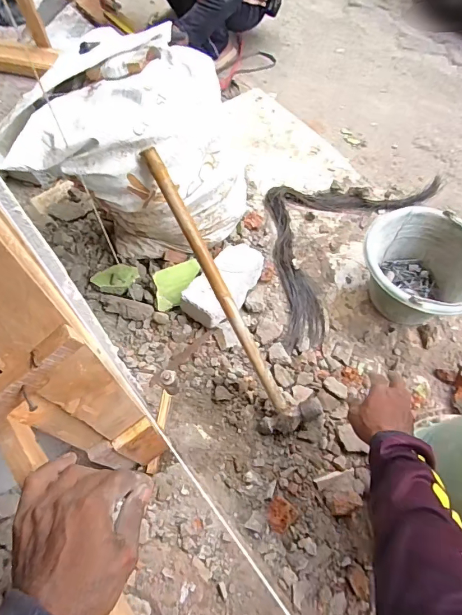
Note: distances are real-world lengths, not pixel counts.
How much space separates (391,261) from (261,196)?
38.8 cm

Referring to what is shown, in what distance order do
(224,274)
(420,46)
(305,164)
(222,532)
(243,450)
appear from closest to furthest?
(222,532)
(243,450)
(224,274)
(305,164)
(420,46)

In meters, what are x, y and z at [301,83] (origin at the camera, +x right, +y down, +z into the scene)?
(0.291, -0.927, 1.663)

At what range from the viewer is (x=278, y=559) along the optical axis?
0.694 meters

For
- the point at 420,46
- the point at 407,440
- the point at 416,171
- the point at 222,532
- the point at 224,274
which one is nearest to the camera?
the point at 407,440

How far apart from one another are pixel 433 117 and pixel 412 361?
46.16 inches

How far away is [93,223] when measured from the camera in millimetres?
1040

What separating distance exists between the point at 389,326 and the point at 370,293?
0.324 feet

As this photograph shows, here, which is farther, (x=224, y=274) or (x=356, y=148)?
(x=356, y=148)

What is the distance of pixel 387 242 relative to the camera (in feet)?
2.933

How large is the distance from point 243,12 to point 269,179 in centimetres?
85.0

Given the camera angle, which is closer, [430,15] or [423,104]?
[423,104]

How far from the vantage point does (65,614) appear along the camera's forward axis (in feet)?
0.923

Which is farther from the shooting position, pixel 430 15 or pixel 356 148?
pixel 430 15

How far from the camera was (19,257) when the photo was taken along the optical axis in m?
0.243

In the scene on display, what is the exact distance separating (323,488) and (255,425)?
165mm

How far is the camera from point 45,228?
1.032 m

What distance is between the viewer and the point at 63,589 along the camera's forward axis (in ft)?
0.932

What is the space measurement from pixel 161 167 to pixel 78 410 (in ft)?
1.336

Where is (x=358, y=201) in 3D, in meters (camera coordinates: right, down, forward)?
(0.346, -0.289, 1.091)

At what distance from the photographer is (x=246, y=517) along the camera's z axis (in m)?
0.717

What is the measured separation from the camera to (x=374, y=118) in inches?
60.77

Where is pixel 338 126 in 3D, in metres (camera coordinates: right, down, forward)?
(0.409, -0.685, 1.523)
